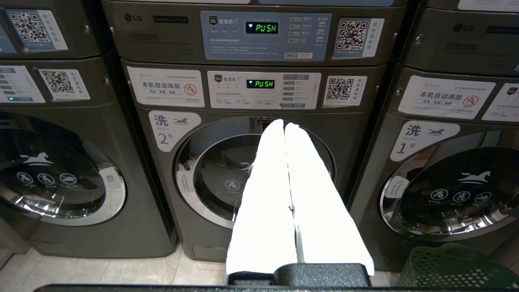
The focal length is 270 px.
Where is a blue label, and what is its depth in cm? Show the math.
Position in the image: (245, 35)
Edges: (202, 35), (328, 37)
Apparent size = sqrt((328 - 202)**2 + (37 - 35)**2) = 126 px
Actual size ~ 28.1 cm
Depth = focal length * actual size / apparent size = 270 * 28.1 / 126 = 60.2 cm
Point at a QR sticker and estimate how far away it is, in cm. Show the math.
Position in the image: (352, 28)
Edges: (337, 34), (365, 36)
Apparent size = sqrt((365 - 337)**2 + (36 - 34)**2) = 28 px
Actual size ~ 6.5 cm
Depth = focal length * actual size / apparent size = 270 * 6.5 / 28 = 62.7 cm
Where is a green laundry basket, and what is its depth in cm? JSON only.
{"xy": [438, 268], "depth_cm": 104.8}
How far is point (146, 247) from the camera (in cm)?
120.9
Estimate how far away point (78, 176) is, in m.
0.930
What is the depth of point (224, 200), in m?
0.997
